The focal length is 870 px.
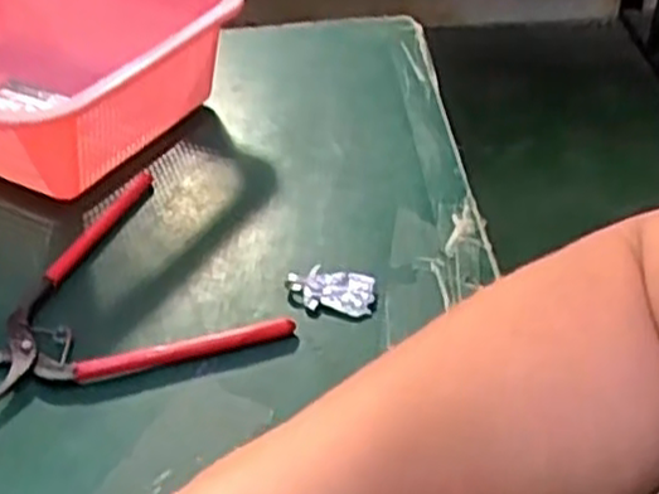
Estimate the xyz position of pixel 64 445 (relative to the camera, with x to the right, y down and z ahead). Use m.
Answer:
(-0.111, 0.083, 0.360)

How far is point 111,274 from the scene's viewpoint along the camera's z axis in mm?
447

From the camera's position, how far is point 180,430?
36.6cm

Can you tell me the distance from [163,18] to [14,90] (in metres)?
0.112

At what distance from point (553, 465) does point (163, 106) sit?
0.363 metres

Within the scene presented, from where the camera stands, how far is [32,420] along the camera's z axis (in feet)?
1.214

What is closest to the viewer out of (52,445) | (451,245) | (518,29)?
(52,445)

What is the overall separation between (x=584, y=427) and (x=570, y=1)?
7.502 feet

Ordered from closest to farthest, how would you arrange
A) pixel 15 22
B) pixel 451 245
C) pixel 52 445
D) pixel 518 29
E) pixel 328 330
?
pixel 52 445 < pixel 328 330 < pixel 451 245 < pixel 15 22 < pixel 518 29

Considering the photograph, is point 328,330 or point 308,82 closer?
point 328,330

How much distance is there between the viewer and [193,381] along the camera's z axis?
1.263ft

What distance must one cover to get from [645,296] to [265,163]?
25.8 cm

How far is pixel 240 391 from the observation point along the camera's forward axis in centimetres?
38.1

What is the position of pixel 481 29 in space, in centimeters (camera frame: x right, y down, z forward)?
(41.1, -58.6, 235.8)

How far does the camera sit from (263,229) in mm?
466

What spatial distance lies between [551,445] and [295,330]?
0.152 metres

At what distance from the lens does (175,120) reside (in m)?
0.566

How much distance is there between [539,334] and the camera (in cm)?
30.1

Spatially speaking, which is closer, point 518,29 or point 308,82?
point 308,82

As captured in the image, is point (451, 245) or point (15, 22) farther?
point (15, 22)

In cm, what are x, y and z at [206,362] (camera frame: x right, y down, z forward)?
(-5.6, 5.2, 39.1)

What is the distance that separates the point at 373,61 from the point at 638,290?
334 millimetres

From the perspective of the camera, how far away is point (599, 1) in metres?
2.548
